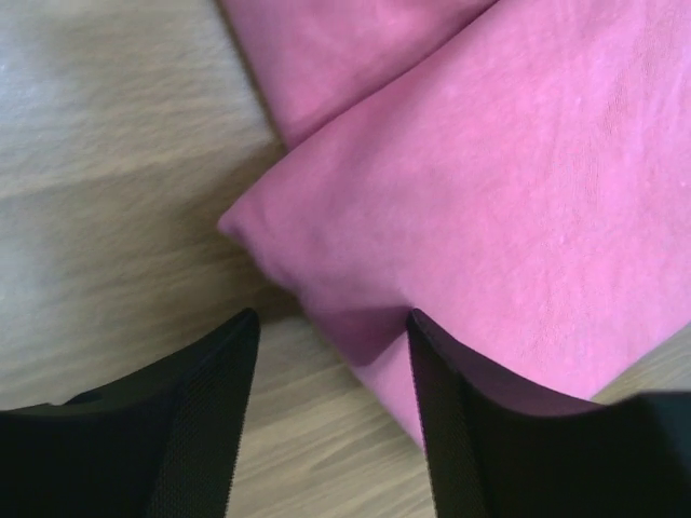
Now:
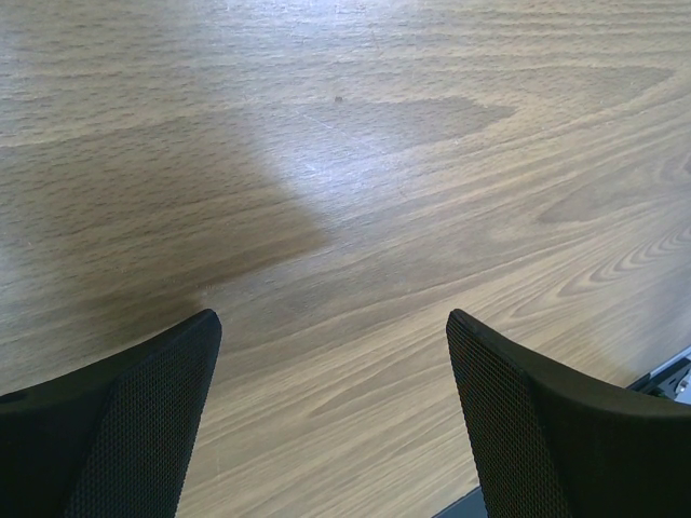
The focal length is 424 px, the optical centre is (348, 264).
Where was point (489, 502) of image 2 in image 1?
on the gripper
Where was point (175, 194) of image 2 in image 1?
[152, 244]
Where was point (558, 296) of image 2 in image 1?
hidden
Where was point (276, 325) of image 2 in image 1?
[270, 375]
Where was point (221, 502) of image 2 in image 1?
out of view
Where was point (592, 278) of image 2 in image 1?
hidden
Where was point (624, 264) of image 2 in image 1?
hidden
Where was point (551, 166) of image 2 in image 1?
hidden
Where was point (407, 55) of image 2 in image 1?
hidden
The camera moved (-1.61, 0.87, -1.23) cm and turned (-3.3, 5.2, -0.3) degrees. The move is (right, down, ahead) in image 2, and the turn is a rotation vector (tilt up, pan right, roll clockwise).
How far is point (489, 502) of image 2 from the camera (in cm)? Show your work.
Match in image 1: it moves with the camera, so can't triangulate
Depth by eye ~ 10.7 cm
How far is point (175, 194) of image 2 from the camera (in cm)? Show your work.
Match in image 1: (152, 244)
Lens distortion: small
Without the rotation = (152, 244) rotated by (3.3, -5.2, 0.3) degrees = (102, 217)
Disparity in x = 102 - 175 = -73 px
Pixels from centre = 102 - 348 = -246 px
Depth = (focal length * move right - pixels from centre * move ahead) / disparity = (424 * (-1.61) - (-246) * (-1.23)) / (-73) = (-682.64 - 302.58) / (-73) = -985.22 / (-73) = 13.5 cm
